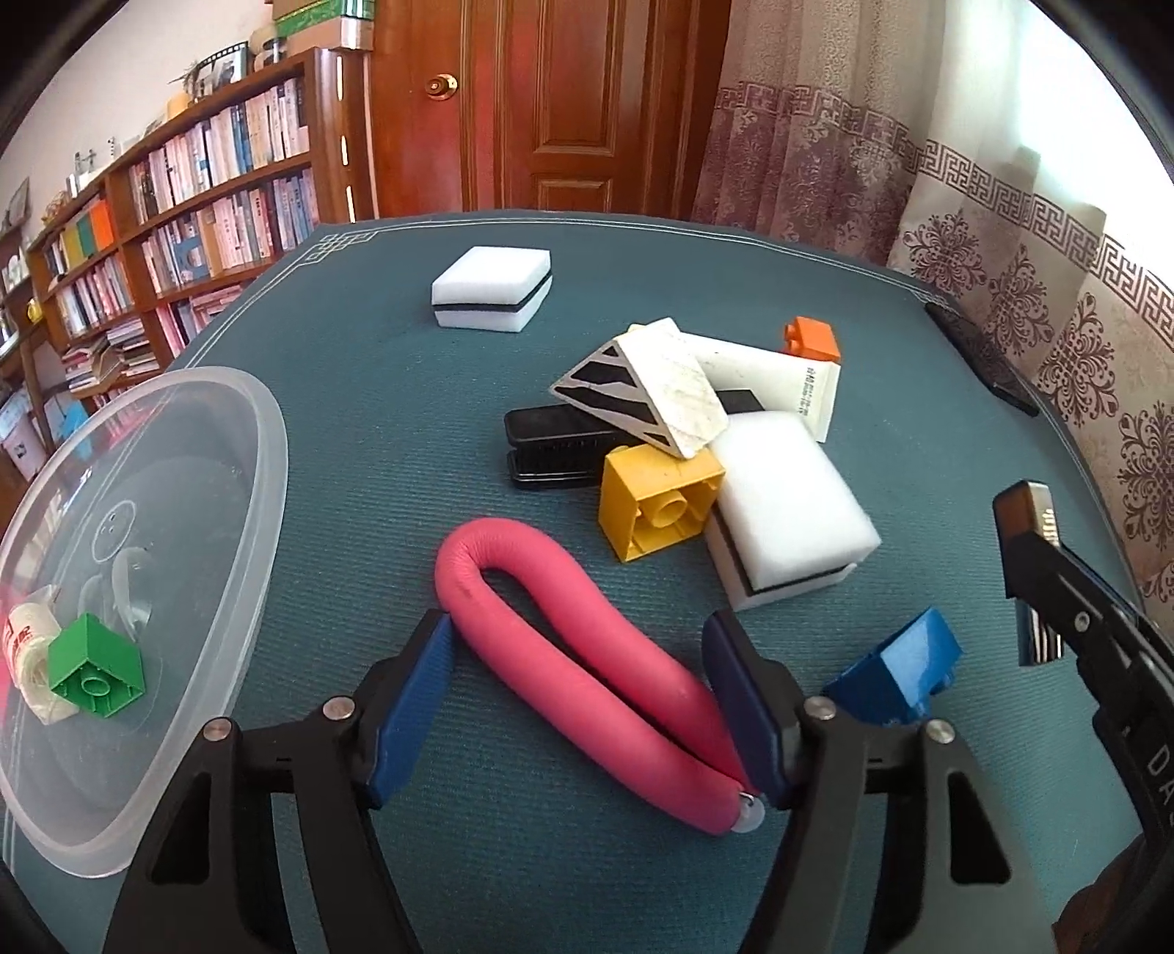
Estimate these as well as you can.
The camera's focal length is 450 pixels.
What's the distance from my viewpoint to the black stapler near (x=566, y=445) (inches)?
5.6 inches
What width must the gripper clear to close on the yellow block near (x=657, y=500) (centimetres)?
3.6 centimetres
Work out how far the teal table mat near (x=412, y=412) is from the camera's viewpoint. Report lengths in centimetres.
18.1 centimetres
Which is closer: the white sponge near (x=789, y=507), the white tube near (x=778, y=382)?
The white sponge
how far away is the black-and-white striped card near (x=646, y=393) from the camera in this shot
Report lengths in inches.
4.9 inches
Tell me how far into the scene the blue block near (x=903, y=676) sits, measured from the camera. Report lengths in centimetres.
8.7 centimetres
